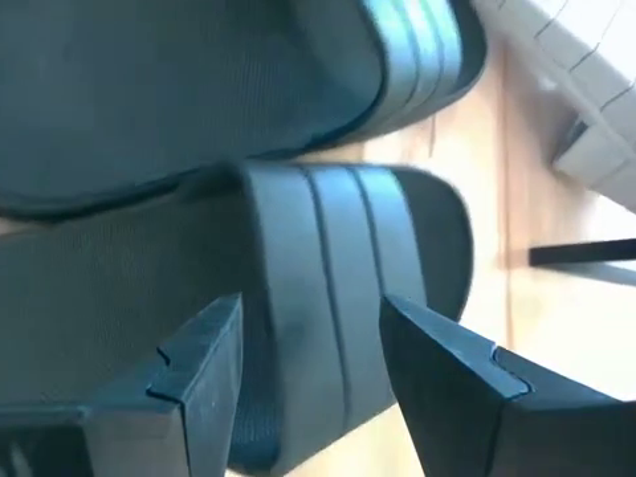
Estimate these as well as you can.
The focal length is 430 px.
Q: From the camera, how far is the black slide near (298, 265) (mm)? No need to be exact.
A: 117
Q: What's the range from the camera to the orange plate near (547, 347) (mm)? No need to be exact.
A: not in view
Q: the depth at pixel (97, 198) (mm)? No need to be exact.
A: 125
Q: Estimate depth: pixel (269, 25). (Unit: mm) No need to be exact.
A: 158
